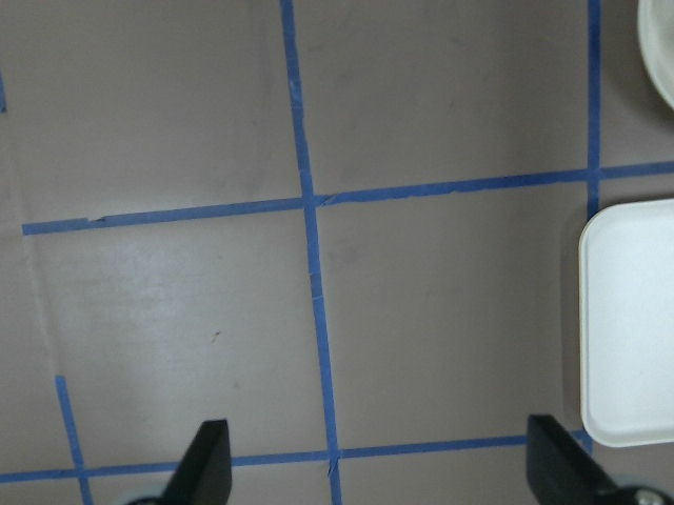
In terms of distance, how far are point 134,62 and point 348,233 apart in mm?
223

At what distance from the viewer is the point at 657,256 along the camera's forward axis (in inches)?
16.54

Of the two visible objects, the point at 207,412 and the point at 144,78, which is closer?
the point at 144,78

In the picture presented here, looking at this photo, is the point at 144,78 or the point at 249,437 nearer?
the point at 144,78

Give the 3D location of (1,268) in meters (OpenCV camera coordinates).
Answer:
(-0.302, 0.015, 0.436)

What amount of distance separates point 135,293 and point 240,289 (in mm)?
95

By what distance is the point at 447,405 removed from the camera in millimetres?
456

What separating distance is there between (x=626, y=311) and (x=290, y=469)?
342 mm

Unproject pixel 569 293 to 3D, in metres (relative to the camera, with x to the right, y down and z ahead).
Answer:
(0.202, 0.036, 0.431)

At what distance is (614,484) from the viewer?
11.2cm

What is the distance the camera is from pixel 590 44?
1.267ft

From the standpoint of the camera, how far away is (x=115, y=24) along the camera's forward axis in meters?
0.390

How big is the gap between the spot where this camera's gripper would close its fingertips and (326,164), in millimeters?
284

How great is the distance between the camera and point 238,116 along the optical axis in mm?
404

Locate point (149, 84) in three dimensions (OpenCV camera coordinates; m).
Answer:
(-0.155, -0.137, 0.400)

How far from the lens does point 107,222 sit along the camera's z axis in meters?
0.425

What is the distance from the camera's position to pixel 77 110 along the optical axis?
15.95 inches

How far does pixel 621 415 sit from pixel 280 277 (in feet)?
1.115

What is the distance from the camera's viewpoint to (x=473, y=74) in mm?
393

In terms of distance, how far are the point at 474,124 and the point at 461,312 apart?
163 mm

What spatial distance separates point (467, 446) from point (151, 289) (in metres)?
0.327

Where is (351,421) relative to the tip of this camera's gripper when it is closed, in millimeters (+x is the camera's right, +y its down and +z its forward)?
(0, 102, 301)

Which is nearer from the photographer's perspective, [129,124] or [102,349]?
[129,124]

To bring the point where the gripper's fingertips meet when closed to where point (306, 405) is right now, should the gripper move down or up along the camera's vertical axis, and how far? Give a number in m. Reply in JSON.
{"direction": "down", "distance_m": 0.086}

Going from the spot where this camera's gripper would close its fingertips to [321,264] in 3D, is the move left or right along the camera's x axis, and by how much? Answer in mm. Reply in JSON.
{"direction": "left", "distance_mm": 27}
